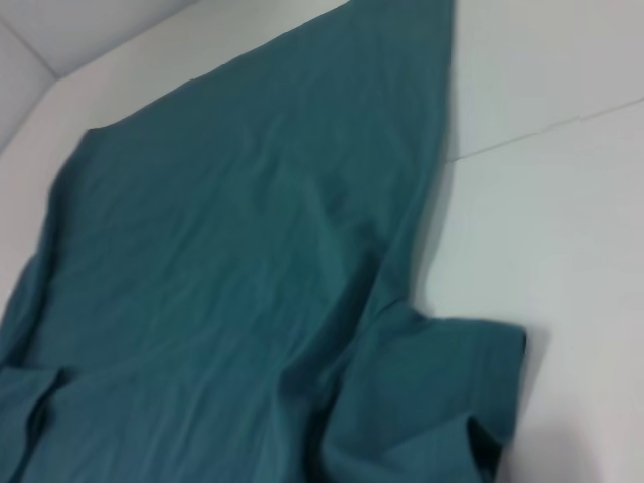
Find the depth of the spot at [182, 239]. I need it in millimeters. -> About 542 mm.
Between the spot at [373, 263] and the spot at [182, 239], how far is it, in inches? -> About 8.7 in.
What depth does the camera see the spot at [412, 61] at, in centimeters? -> About 53.0 cm.
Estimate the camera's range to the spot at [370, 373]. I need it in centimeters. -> About 33.0 cm.
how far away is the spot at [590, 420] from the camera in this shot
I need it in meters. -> About 0.263 m.
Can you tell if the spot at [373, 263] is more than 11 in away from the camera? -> Yes.
